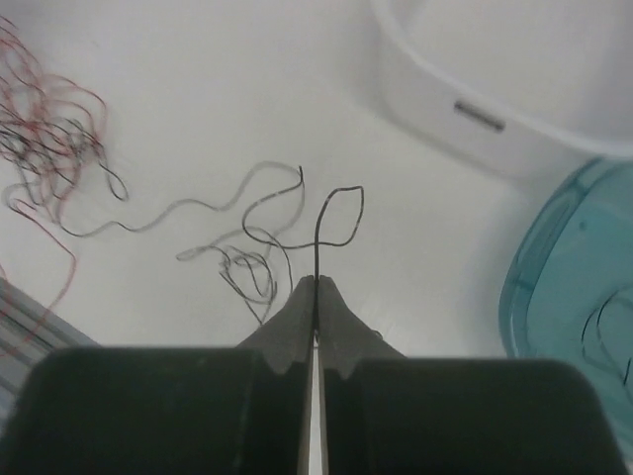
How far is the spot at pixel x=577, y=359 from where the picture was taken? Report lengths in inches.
approximately 15.5 inches

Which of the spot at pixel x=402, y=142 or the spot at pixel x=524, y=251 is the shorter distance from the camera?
the spot at pixel x=524, y=251

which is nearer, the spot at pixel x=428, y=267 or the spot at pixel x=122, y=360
the spot at pixel x=122, y=360

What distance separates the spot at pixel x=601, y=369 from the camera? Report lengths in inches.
approximately 15.6 inches

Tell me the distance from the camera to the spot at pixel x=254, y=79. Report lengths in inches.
approximately 17.2 inches

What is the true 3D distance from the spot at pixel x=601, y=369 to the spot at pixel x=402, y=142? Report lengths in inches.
approximately 12.4 inches

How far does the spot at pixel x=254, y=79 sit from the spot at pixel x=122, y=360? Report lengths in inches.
approximately 17.7 inches

